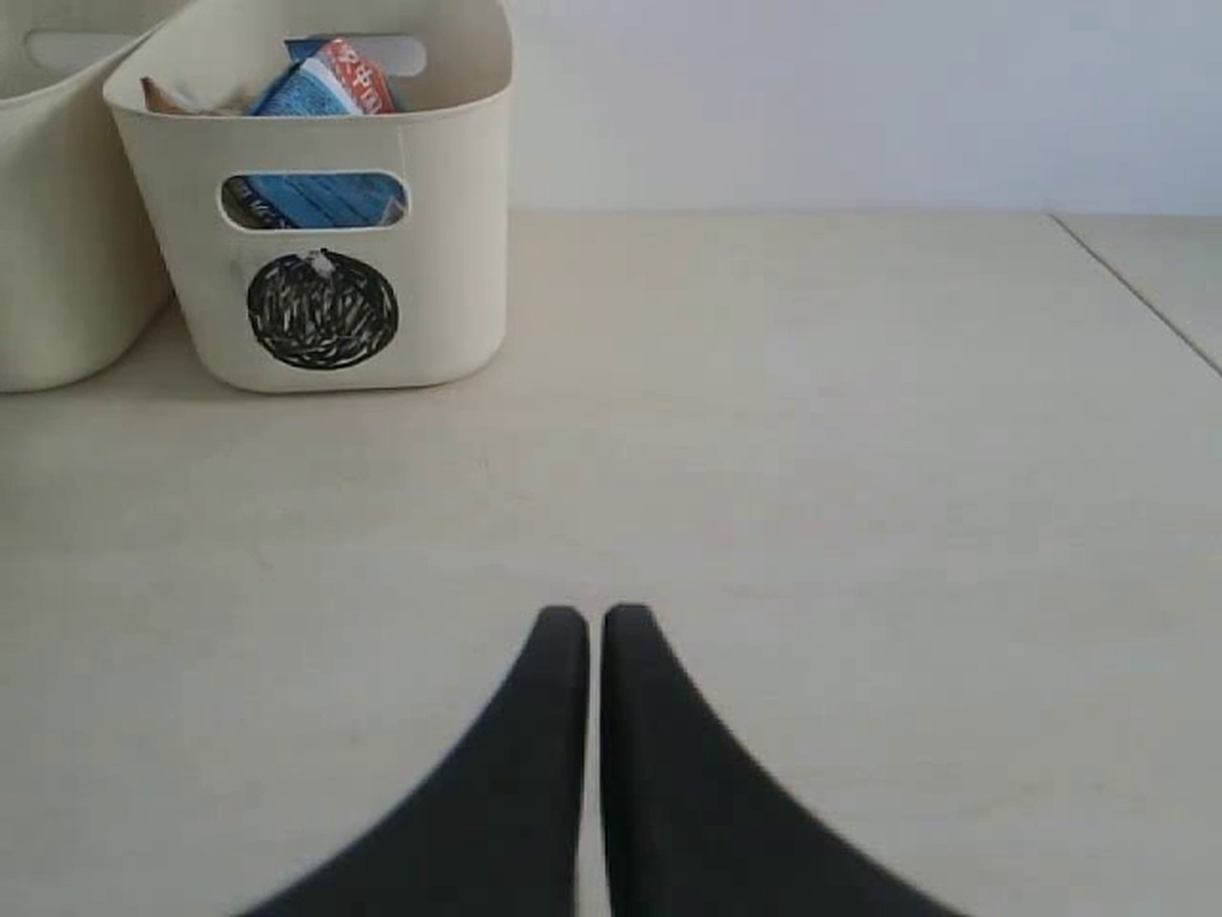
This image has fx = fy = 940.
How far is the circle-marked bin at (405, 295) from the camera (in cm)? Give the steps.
Real size ≈ 15.7 cm
Opposite edges: (144, 195), (506, 195)
Size in the image = 506 − 144 = 362 px
Depth = focal length × real size ÷ size in the image = 940 × 15.7 ÷ 362 = 40.8 cm
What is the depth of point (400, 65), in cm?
59.8
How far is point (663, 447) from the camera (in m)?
0.442
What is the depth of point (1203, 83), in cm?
61.2
